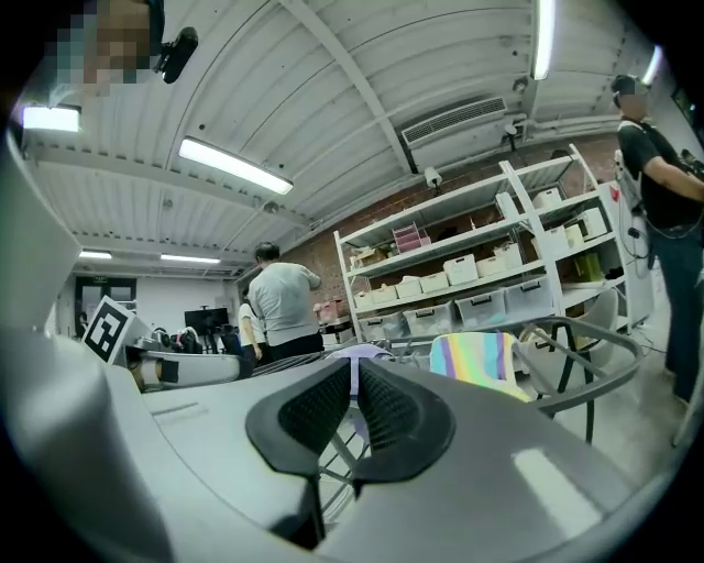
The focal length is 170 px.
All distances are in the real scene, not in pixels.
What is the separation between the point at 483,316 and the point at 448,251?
84.4 centimetres

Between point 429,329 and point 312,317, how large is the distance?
104.4 centimetres

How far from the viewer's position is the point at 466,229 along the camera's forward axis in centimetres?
177.2

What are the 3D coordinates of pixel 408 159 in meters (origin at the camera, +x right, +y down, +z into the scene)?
(0.714, -1.561, 1.872)

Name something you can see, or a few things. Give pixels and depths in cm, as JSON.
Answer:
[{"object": "striped towel", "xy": [480, 357], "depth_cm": 34.1}]

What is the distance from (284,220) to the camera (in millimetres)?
2616

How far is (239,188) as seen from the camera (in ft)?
6.030

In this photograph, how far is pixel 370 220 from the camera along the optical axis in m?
2.477

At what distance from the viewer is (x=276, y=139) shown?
1.352m

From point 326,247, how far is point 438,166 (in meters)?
2.163

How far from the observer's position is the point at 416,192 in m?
2.117

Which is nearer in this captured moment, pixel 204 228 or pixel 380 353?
pixel 380 353

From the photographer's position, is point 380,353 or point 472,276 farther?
point 472,276

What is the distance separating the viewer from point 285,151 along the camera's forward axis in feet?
5.049

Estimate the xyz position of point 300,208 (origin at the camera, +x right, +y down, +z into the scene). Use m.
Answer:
(-0.947, -1.229, 2.733)

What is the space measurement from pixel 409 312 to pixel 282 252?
295.9cm

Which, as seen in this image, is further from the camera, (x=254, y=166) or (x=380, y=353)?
(x=254, y=166)

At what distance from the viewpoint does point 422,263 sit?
6.700 ft
